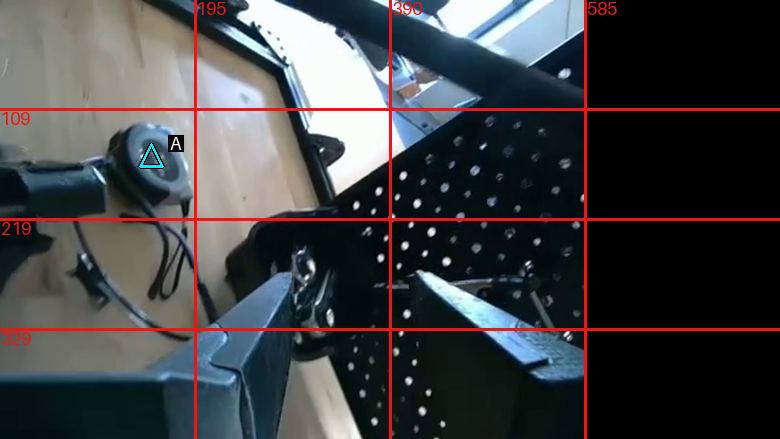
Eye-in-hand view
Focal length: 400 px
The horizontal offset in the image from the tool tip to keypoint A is 14 cm left.
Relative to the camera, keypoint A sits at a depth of 30 cm.
